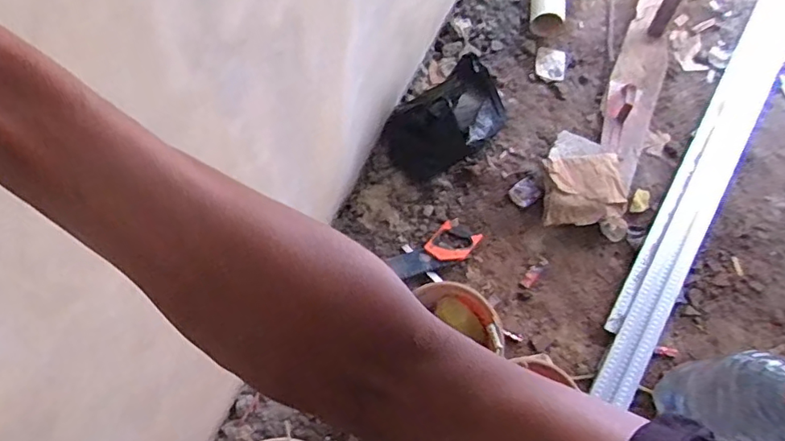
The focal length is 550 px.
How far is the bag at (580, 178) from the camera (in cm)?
170.8
